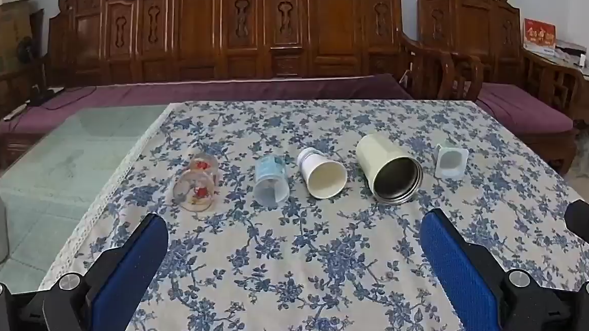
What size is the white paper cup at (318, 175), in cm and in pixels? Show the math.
Physical span ≈ 9.0 cm
Edge pixels: (297, 163), (342, 188)
Apparent span = √((342 − 297)² + (188 − 163)²) = 51 px
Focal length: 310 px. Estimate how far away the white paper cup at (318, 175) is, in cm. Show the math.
Distance from the camera = focal length × physical span / apparent span = 310 × 9.0 / 51 = 54.7 cm
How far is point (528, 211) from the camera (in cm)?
44.7
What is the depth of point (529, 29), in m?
1.468
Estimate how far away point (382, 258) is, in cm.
39.9
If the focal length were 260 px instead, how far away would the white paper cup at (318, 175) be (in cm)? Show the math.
Distance from the camera = focal length × physical span / apparent span = 260 × 9.0 / 51 = 45.9 cm
